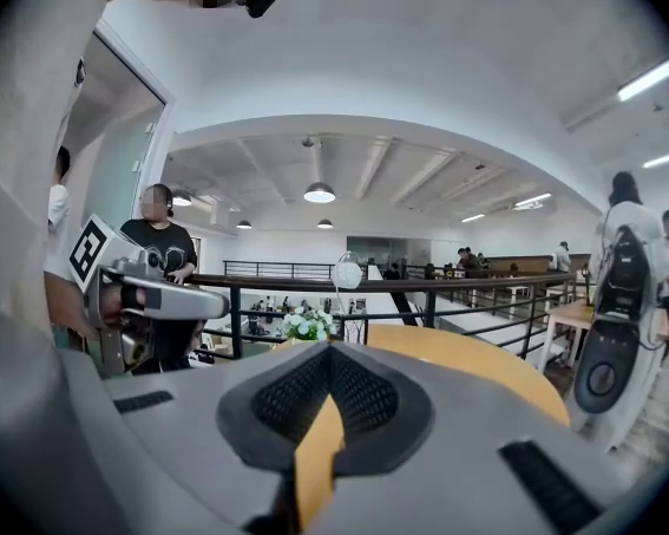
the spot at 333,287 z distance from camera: 1036 millimetres
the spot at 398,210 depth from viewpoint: 5952 millimetres
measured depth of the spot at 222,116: 943 millimetres
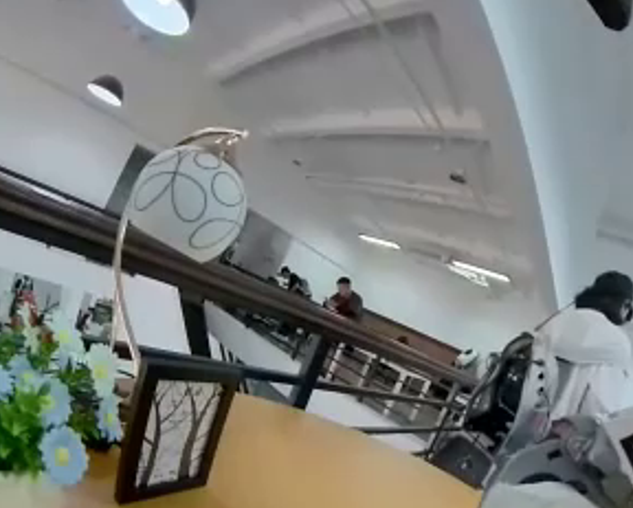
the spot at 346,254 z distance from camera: 7292 millimetres
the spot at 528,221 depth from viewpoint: 1935 millimetres
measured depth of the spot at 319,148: 5765 millimetres
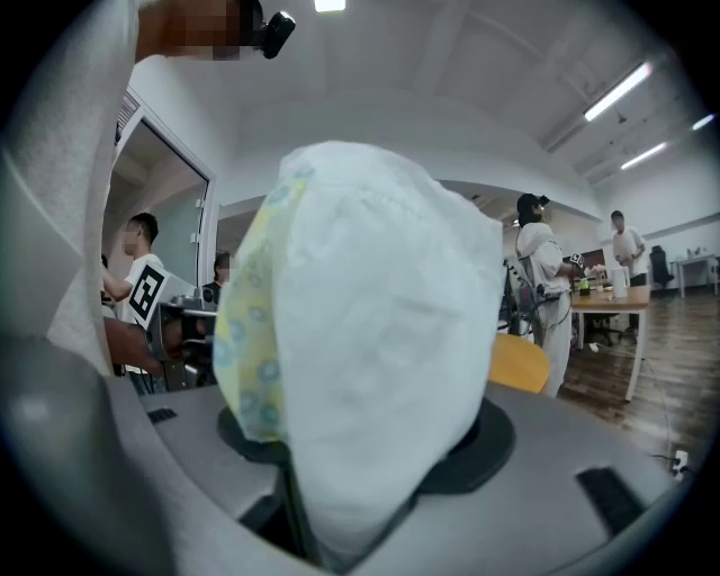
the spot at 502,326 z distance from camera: 1459 millimetres
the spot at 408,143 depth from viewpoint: 1430 millimetres
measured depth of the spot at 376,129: 1419 millimetres
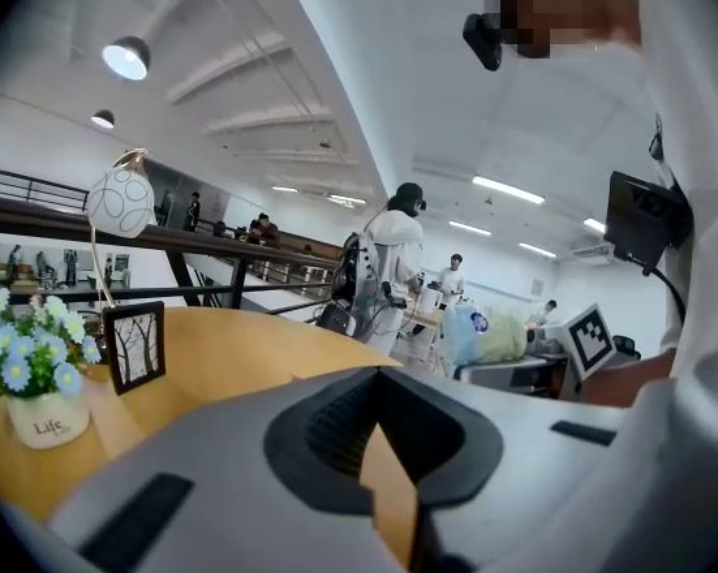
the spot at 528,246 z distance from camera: 4421 millimetres
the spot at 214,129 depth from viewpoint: 3502 millimetres
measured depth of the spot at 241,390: 339 millimetres
